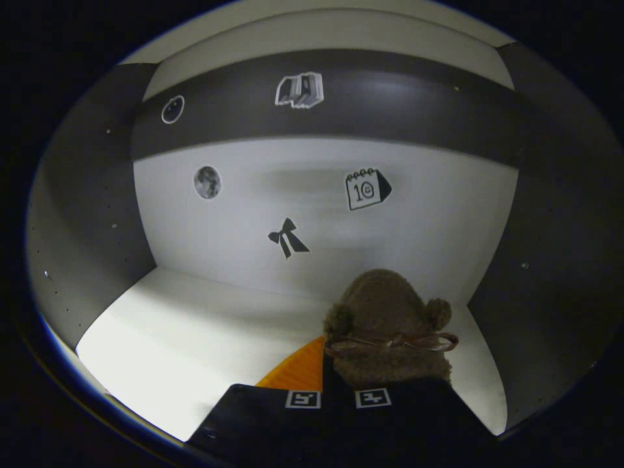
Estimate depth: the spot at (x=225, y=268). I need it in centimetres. 25.9 cm, roughly.
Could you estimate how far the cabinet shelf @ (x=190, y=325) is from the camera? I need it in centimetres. 19.5 cm, roughly.
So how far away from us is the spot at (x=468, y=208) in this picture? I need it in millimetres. The spot at (x=468, y=208) sits about 166 mm away.
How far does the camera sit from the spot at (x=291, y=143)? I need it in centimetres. That's 17.7 cm.
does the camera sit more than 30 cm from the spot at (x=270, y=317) No
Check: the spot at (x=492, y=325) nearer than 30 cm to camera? Yes
